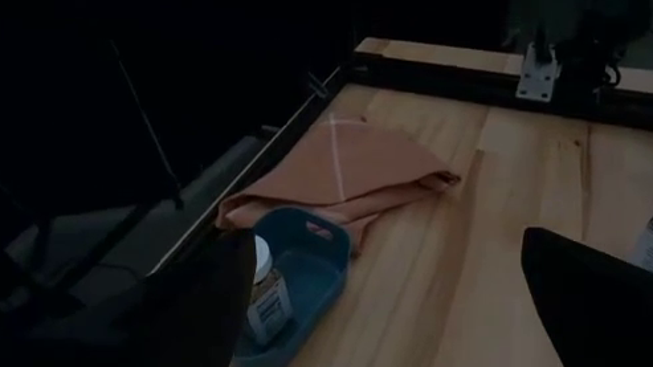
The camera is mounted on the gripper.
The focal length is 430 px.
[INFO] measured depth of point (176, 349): 0.069 m
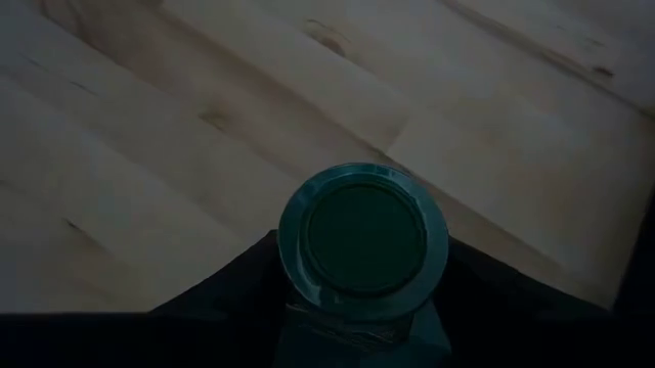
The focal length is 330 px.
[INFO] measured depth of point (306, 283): 0.078 m
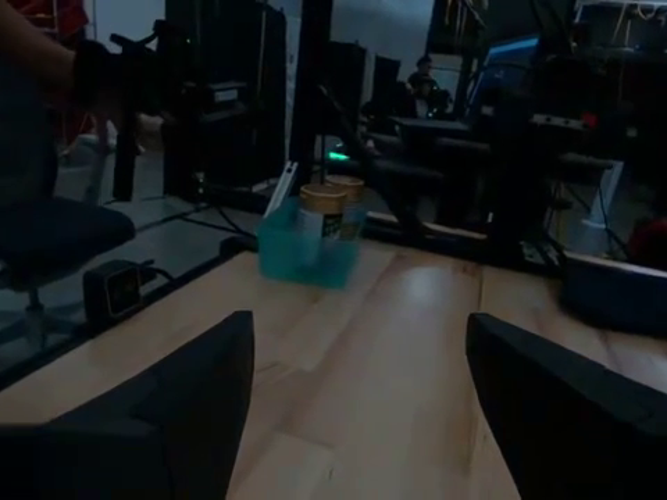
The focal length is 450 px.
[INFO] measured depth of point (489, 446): 0.340 m
